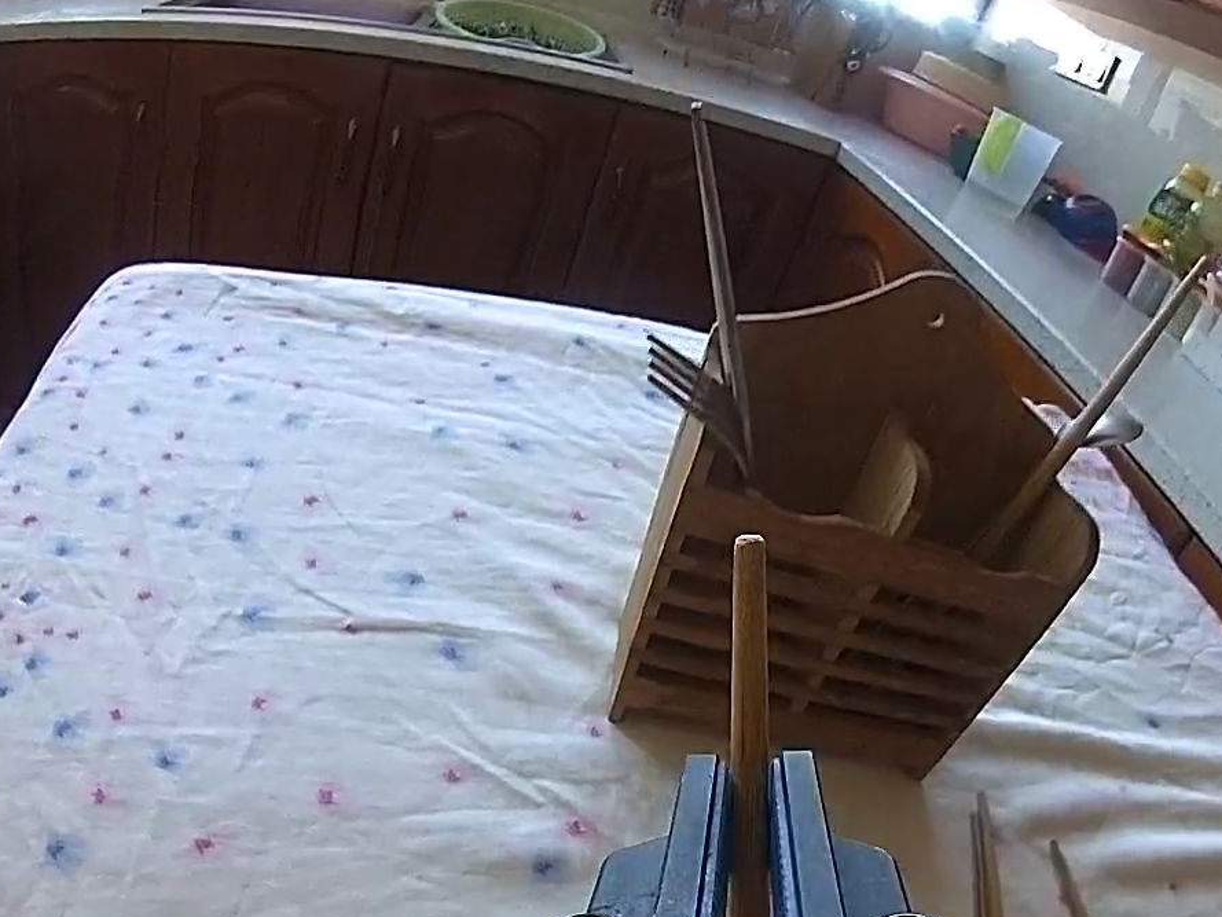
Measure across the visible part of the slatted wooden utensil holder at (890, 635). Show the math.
True span ≈ 18.9 cm
Opposite edges: (828, 753), (918, 274)
Span in the image = sqrt((918 - 828)^2 + (753 - 274)^2) = 487 px
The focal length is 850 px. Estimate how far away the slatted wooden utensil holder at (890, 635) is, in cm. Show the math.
Depth = focal length * true span / span in the image = 850 * 18.9 / 487 = 33.0 cm
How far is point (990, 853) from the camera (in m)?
0.33
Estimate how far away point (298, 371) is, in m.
0.42
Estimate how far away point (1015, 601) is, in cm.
29.1
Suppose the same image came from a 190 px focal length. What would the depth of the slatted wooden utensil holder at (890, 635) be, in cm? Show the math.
Depth = focal length * true span / span in the image = 190 * 18.9 / 487 = 7.4 cm
